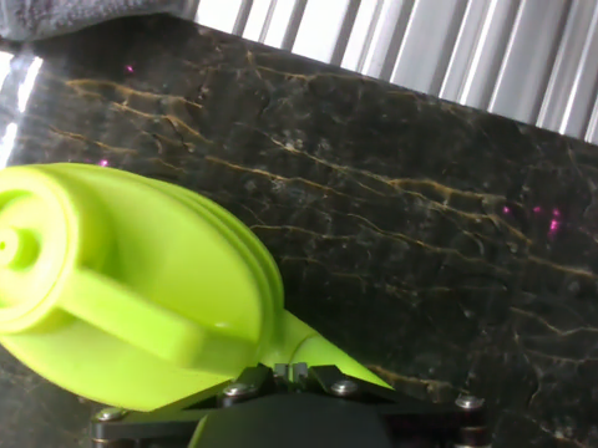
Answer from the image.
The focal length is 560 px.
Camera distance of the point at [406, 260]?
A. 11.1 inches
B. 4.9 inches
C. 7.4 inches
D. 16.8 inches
D
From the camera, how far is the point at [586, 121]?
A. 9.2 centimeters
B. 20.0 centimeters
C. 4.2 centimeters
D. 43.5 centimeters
D
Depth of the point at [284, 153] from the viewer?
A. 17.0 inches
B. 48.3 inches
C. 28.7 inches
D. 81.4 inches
A
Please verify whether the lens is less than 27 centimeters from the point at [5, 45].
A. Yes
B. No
B
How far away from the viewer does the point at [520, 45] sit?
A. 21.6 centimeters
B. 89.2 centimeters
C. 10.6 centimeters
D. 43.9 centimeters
D
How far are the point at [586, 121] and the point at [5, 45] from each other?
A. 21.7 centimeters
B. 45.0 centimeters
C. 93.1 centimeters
B
